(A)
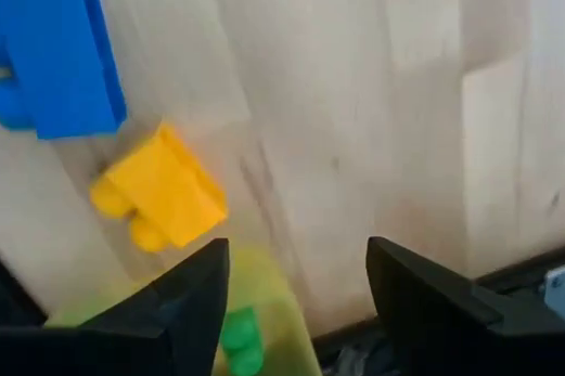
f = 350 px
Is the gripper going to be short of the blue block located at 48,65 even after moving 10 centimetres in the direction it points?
nope
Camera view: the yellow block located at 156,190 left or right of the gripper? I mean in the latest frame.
left
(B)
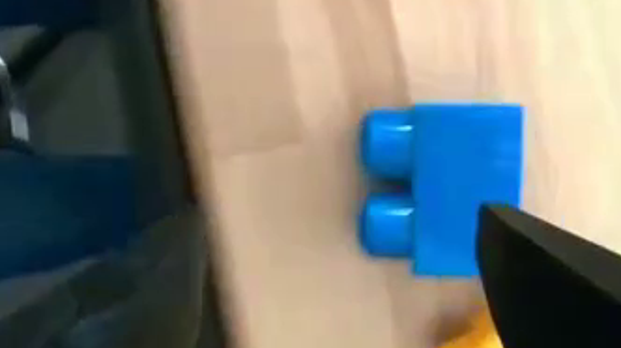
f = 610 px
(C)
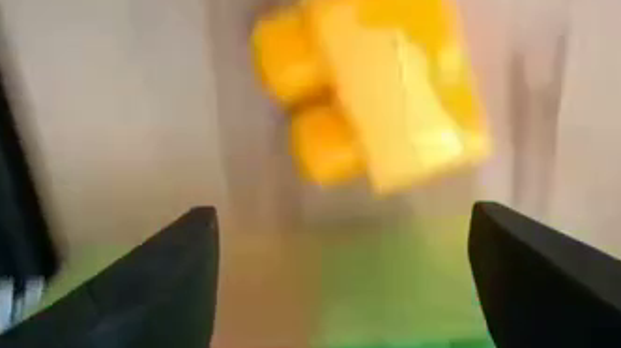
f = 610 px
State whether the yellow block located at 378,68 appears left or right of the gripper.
right
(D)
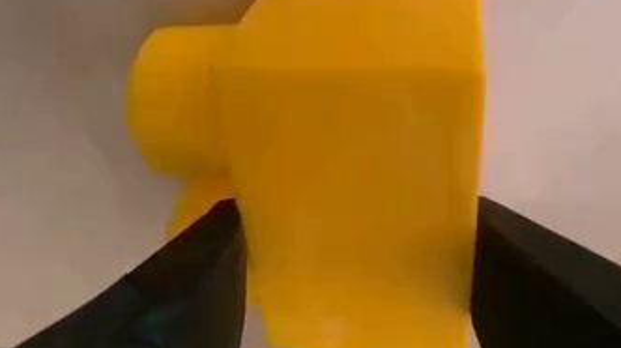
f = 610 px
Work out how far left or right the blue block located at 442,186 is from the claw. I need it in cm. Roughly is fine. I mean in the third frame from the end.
right by 4 centimetres
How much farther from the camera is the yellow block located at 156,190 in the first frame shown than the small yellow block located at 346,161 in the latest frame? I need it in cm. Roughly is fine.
11 centimetres
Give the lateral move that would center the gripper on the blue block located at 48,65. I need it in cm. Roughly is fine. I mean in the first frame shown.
left by 11 centimetres
